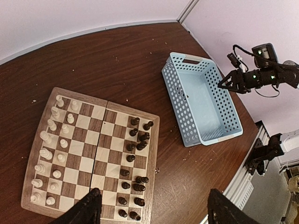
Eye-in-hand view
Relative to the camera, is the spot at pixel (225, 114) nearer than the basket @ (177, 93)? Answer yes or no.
No

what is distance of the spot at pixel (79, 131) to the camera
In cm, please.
32.0

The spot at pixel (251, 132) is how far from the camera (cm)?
63.1

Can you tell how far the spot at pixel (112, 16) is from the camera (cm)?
49.8

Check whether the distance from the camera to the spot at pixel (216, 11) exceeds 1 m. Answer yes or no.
No

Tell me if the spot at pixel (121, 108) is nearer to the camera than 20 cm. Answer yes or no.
No

